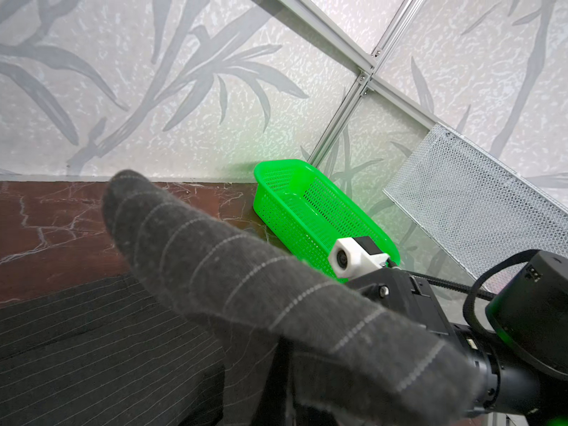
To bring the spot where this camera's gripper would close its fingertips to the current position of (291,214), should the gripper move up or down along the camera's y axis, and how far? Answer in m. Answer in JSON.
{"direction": "up", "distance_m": 0.048}

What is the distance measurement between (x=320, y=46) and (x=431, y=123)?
12.43 inches

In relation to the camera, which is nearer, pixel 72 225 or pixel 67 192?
pixel 72 225

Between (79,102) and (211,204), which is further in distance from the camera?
(211,204)

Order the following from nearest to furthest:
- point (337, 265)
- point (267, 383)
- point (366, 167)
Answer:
1. point (267, 383)
2. point (337, 265)
3. point (366, 167)

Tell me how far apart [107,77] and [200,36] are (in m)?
0.16

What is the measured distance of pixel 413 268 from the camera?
64.0cm

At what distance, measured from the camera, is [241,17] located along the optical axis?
16.62 inches

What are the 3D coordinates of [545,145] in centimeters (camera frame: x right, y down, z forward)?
(52.3, -12.6, 44.9)

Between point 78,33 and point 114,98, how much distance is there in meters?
0.09

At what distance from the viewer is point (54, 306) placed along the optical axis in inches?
11.08

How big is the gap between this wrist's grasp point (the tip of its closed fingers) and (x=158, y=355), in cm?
26.9

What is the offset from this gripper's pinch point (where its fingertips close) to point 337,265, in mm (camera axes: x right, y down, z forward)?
(55, 2, 164)

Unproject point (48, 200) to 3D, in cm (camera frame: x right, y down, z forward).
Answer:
(-34.6, -1.8, 37.1)

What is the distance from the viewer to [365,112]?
0.70 metres

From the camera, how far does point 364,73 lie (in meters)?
0.65

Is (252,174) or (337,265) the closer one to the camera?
(337,265)

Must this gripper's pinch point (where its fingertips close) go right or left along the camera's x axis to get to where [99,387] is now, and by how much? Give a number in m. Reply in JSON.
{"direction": "left", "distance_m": 0.189}

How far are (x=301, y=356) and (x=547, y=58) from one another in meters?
0.70

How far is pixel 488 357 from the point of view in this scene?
0.16 meters

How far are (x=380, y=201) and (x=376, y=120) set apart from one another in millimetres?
221

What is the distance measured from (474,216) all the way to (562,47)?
1.093 feet

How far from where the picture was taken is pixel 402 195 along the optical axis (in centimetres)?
53.6

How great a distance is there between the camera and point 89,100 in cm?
38.6

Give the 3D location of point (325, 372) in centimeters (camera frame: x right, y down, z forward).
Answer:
(1.3, 4.6, 7.3)

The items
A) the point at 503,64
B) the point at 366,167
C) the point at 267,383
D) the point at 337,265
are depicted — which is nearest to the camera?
the point at 267,383

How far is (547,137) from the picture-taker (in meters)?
0.45
